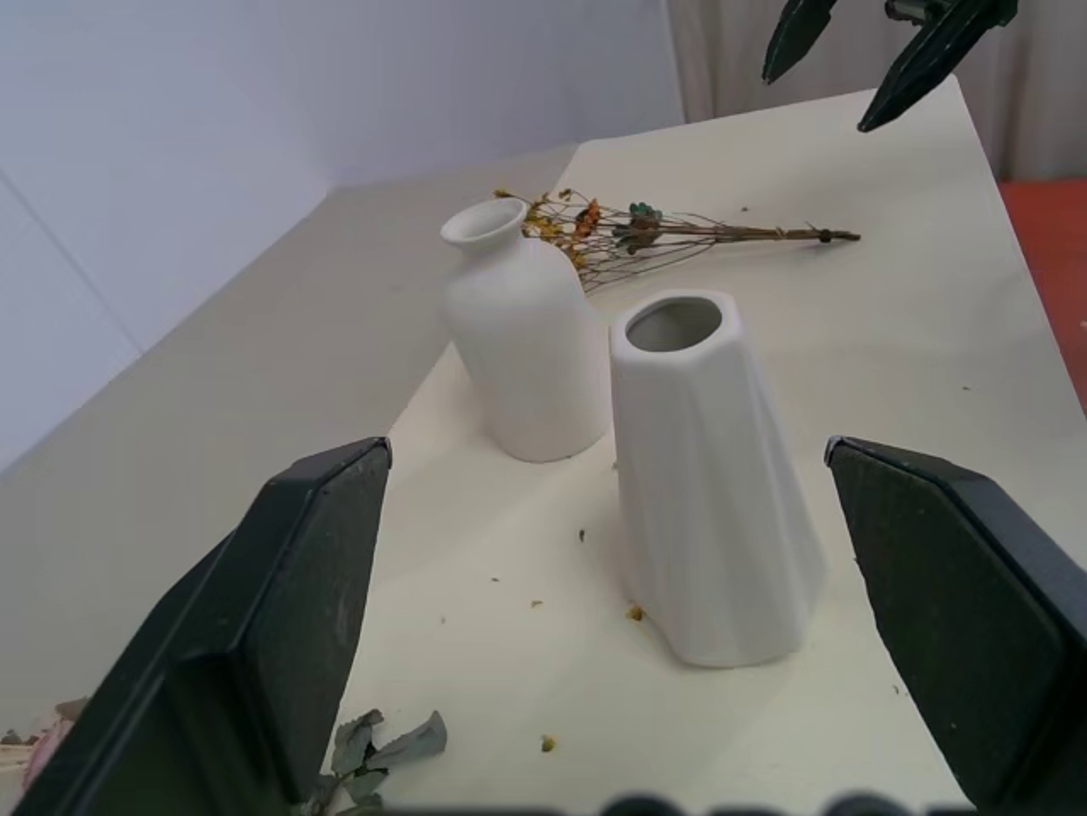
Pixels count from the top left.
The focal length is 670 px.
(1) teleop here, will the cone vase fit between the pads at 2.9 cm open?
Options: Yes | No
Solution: No
